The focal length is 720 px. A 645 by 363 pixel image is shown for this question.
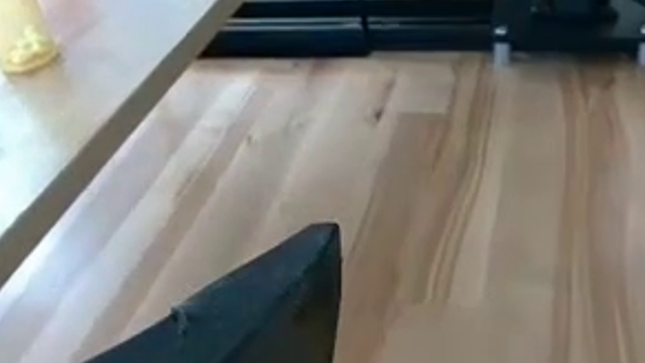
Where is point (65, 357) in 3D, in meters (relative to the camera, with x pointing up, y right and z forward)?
(-0.084, -0.120, 0.377)

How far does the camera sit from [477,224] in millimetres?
387

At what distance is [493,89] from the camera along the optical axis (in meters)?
0.490

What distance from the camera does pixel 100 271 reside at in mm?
422

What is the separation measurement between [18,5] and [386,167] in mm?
224

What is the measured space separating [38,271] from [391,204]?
19.7cm

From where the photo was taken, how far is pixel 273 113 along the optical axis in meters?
0.517

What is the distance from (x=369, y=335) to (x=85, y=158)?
0.158m

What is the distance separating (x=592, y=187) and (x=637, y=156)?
40 mm

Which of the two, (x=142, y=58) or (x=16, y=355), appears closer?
(x=142, y=58)

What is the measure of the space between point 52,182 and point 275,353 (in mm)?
177

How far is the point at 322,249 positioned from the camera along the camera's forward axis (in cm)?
9.6

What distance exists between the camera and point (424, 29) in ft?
1.770

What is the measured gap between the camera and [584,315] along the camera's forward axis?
1.065 ft

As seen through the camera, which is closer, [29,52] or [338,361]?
[29,52]

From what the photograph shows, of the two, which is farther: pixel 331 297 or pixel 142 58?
pixel 142 58

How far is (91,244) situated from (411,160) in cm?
19.0

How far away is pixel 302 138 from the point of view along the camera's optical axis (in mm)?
487

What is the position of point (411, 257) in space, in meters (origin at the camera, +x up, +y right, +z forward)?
(-0.040, 0.047, 0.378)

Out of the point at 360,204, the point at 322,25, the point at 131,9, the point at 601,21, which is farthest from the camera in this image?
the point at 322,25

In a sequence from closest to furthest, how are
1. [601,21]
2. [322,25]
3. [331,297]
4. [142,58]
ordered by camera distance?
[331,297] < [142,58] < [601,21] < [322,25]

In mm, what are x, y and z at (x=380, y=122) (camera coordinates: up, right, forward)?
(40, 40, 484)

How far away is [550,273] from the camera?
1.143 feet
